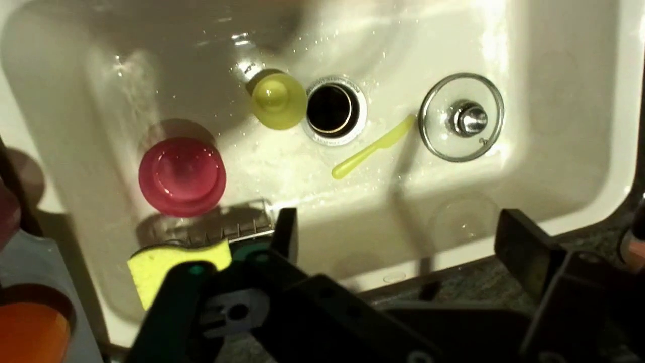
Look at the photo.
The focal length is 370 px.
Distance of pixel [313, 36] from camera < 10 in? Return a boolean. false
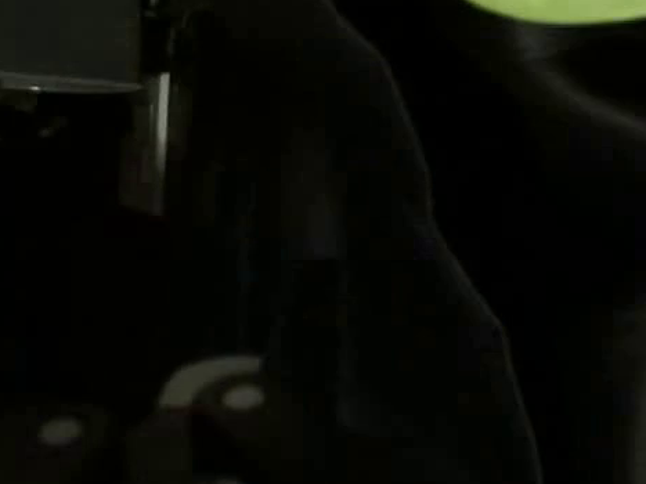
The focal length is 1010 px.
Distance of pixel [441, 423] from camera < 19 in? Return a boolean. true
